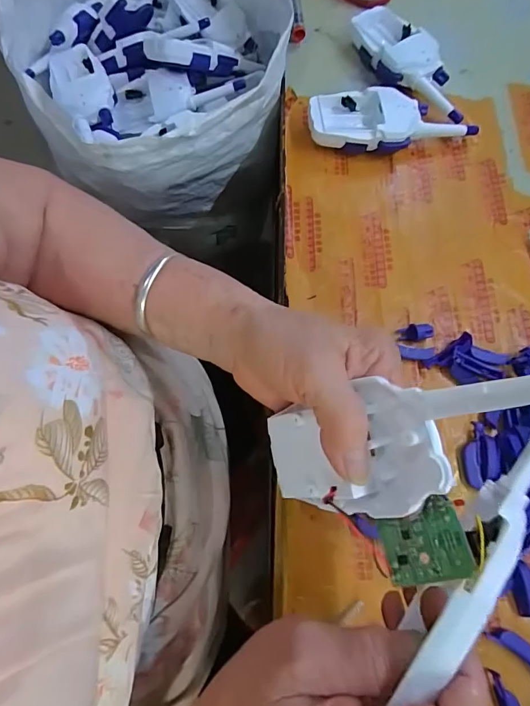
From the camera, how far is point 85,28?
451mm

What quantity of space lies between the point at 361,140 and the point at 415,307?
0.17 metres

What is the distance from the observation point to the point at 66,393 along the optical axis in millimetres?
198

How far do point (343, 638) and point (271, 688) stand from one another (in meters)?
0.04

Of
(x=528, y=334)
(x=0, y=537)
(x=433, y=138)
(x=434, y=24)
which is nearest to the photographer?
(x=0, y=537)

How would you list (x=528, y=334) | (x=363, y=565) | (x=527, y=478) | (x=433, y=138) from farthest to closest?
1. (x=433, y=138)
2. (x=528, y=334)
3. (x=363, y=565)
4. (x=527, y=478)

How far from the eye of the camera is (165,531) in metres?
0.30

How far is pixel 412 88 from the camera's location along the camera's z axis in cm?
42.9

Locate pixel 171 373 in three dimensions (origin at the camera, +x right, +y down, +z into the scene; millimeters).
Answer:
(-77, 14, 338)

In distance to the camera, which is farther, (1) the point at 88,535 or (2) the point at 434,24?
(2) the point at 434,24

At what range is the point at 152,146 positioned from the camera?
359 millimetres

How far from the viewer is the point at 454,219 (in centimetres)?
39.7

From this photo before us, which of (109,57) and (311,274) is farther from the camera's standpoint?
(109,57)

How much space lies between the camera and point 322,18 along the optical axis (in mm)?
460

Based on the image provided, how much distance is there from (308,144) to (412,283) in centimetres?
18.1

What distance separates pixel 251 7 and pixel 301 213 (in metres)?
0.30

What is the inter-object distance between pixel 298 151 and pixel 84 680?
43.3 centimetres

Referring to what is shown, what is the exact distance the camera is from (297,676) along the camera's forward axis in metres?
0.20

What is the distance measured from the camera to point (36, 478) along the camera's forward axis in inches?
7.04

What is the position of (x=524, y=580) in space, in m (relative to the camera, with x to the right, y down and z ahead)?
(0.170, 0.147, 0.303)

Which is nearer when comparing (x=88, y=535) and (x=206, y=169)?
(x=88, y=535)

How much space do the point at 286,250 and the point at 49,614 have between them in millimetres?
299

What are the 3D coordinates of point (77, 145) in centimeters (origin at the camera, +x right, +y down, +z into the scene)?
(-17.3, -19.3, 35.3)
